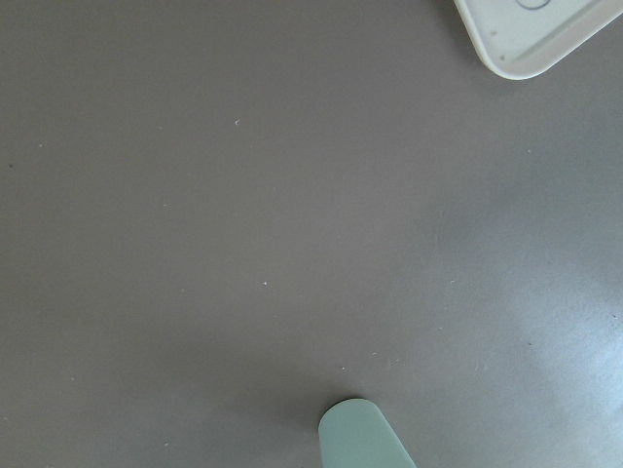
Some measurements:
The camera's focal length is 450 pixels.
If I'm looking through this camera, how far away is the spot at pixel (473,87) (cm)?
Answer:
28.6
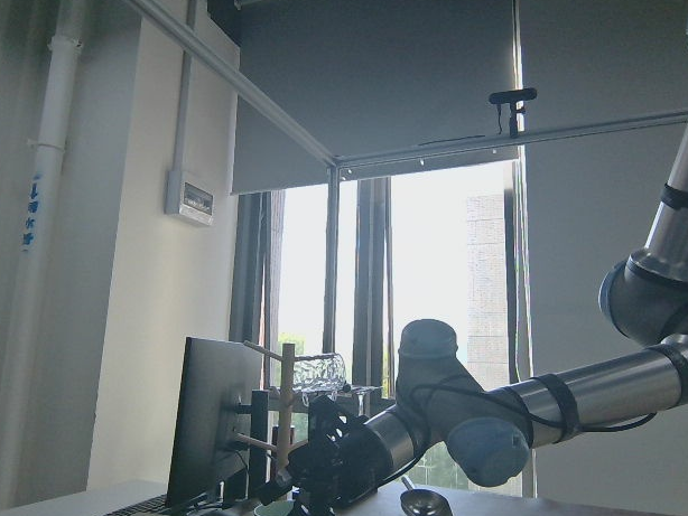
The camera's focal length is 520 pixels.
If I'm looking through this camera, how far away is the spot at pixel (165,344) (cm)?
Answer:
264.9
